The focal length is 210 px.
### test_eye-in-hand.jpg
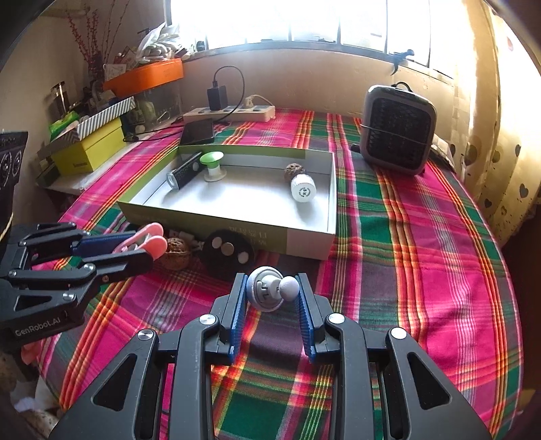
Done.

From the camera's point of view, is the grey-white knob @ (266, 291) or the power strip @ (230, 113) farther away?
The power strip
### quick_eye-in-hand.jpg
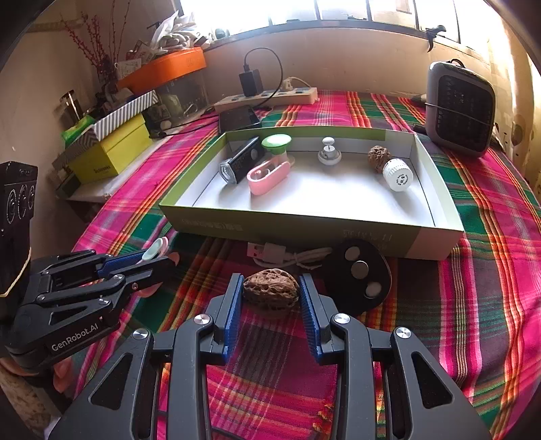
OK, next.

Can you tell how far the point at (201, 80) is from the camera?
About 52.1 centimeters
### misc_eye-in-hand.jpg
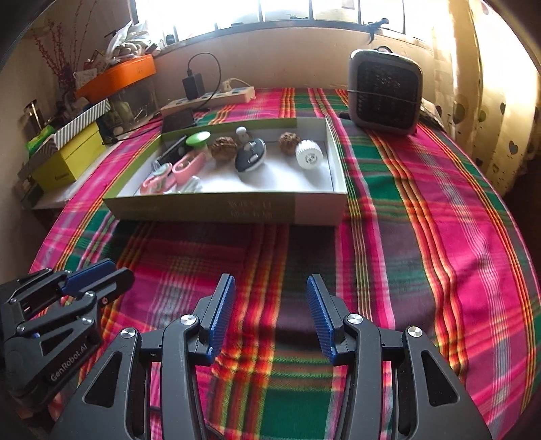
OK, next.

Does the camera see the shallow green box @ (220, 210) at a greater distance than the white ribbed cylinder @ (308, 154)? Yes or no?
No
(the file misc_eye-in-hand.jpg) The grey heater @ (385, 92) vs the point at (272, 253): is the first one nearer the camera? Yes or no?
No
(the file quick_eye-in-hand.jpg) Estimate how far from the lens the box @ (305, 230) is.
About 13.4 centimeters
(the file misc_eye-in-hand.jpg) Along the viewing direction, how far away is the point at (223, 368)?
About 10.3 centimeters
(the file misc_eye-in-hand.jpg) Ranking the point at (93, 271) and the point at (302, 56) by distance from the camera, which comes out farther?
The point at (302, 56)
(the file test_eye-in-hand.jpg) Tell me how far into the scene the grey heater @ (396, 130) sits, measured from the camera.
About 23.9 centimeters
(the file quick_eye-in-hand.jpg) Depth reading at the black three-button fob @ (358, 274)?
About 11.2 centimeters
